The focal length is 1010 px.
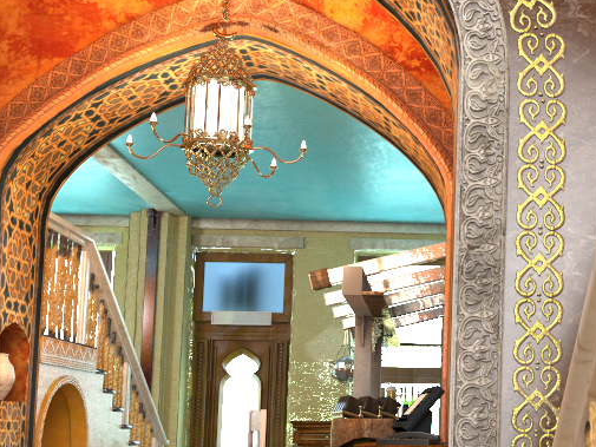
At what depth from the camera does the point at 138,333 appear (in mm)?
15858

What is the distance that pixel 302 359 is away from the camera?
16017 millimetres

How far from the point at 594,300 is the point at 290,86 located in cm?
705

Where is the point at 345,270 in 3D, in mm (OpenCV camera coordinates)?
(418, 419, 9192)

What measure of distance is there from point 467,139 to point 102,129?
529cm

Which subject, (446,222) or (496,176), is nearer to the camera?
(496,176)

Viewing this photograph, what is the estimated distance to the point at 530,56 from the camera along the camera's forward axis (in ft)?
17.1

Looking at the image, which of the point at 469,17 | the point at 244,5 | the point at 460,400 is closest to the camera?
the point at 460,400

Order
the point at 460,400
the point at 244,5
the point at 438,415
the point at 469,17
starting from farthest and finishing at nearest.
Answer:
the point at 438,415 > the point at 244,5 > the point at 469,17 > the point at 460,400

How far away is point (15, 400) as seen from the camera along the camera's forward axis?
9358mm

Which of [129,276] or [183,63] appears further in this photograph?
[129,276]

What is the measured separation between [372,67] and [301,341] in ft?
26.6

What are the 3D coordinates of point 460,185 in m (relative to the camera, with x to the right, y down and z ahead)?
(0.79, -0.19, 5.01)

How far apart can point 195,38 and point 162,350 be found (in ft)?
25.8

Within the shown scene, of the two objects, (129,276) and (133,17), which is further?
(129,276)

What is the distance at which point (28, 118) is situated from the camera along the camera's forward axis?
28.9 feet

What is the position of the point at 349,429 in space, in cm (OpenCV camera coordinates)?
(48, 189, 927)

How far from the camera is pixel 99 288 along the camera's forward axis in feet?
38.1

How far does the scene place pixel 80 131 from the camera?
31.2ft

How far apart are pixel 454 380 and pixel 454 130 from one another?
1721mm

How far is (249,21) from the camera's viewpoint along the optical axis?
28.6ft

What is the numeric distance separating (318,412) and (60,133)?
7802 mm

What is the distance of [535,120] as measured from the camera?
16.8 feet
